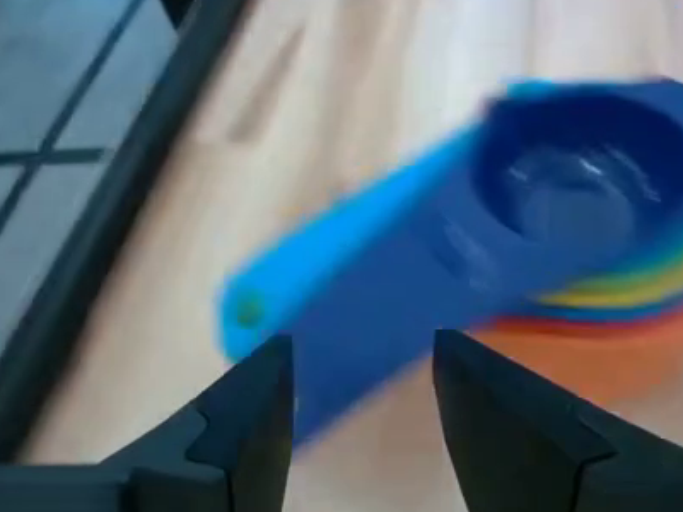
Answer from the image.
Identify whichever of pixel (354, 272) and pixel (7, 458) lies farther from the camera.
Pixel (7, 458) lies farther out.
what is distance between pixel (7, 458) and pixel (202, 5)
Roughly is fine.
Close to 286 millimetres.
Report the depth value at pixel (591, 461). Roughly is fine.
60 millimetres or so.
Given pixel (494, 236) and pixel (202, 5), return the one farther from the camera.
It would be pixel (202, 5).
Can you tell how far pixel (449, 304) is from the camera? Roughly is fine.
Depth: 127 millimetres.
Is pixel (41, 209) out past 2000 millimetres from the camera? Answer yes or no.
no
